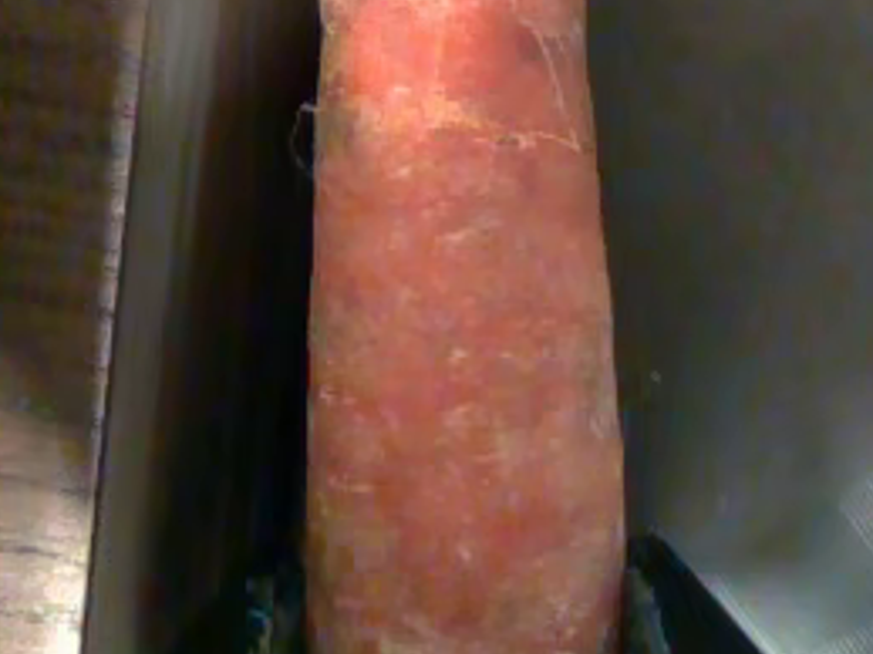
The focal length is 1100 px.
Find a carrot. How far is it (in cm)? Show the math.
Position in the image: (460, 342)
Endpoints: (318, 209), (598, 209)
Size in pixels = 598 - 318 = 280 px
True size: about 2.1 cm
Distance from the camera = focal length * true size / size in pixels = 1100 * 2.1 / 280 = 8.2 cm
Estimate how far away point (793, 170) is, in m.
0.09
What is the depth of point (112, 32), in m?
0.10
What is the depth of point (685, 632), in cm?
7.5
